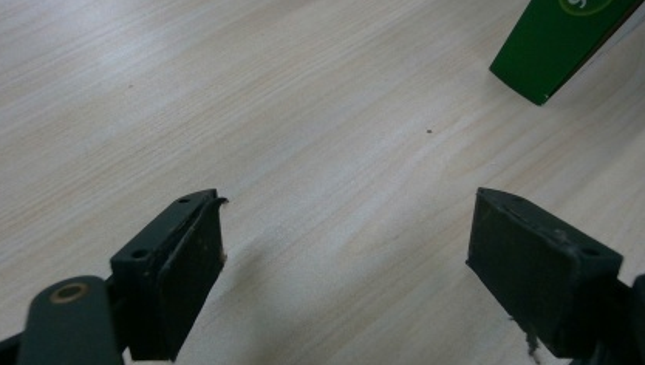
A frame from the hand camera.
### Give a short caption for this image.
Open gripper above a pale wood-grain surface

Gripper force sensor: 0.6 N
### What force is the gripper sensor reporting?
0.6 N

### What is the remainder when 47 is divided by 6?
5

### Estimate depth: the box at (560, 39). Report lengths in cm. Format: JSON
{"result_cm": 12.2}

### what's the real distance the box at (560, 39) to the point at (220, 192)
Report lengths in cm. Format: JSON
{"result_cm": 13.8}

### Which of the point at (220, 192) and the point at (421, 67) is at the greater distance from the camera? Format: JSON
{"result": "point at (421, 67)"}

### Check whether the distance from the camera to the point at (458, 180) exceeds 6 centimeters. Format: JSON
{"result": true}

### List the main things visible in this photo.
gripper jaws, a box, a wood-grain surface

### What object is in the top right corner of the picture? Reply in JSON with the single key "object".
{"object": "green box"}

